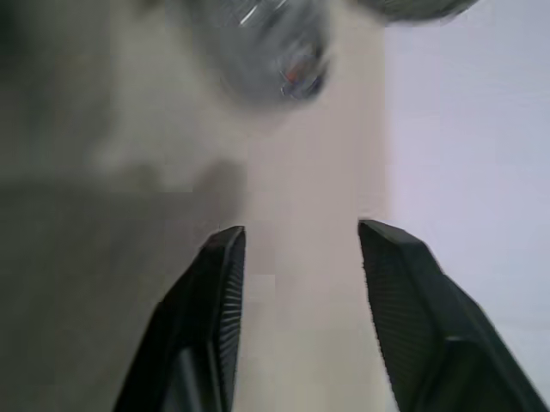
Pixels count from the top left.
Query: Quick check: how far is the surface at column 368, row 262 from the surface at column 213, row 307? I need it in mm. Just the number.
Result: 48
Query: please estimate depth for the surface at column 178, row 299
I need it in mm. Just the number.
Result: 67
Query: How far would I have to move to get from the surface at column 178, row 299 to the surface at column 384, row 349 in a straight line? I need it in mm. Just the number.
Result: 47
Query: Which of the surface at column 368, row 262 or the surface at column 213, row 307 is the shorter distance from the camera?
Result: surface at column 213, row 307
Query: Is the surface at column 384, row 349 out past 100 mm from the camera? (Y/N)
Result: N.
